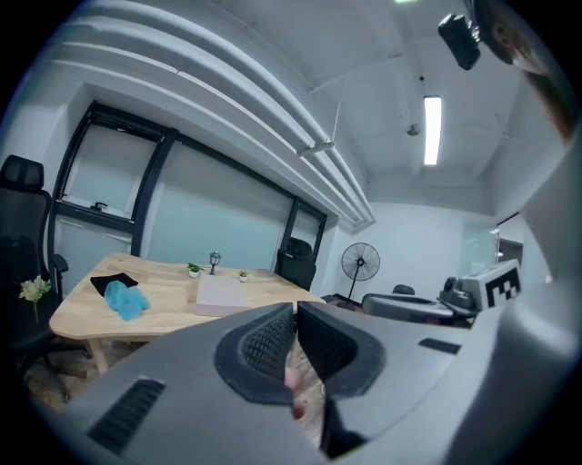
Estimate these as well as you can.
Can you tell how far the spot at (175, 171) is from the camera?
0.96 meters.
What is the depth value of the spot at (231, 188)?
1.38 meters.
Pick the nearer of the spot at (326, 285) and the spot at (234, 132).
The spot at (234, 132).
Which is at less depth: the spot at (232, 183) or the spot at (230, 276)?
The spot at (230, 276).
Say the depth of the spot at (313, 167).
1.53 meters.
how far is it the spot at (234, 132) to the spot at (313, 167)
0.94 meters.
